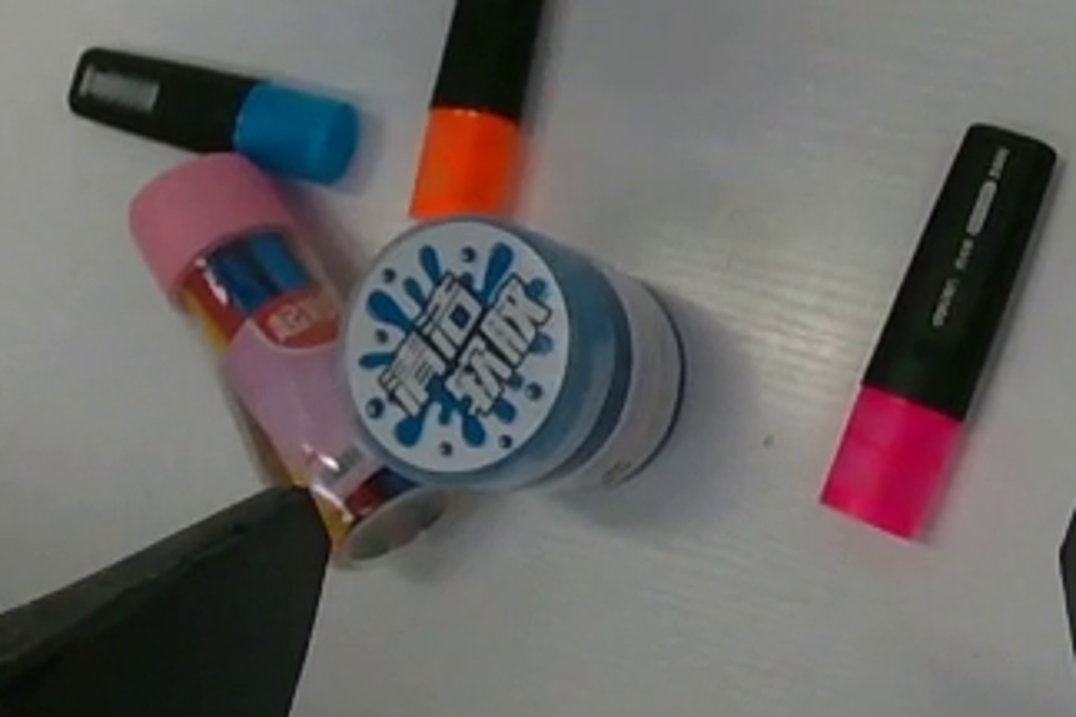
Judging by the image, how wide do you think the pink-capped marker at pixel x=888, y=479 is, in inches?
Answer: 1.1 inches
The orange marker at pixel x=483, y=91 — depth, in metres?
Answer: 0.366 metres
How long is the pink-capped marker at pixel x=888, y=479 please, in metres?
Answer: 0.103 metres
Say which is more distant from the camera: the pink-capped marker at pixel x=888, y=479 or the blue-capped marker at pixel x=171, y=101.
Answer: the blue-capped marker
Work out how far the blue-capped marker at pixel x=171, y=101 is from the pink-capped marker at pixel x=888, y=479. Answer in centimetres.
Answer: 25.0 centimetres
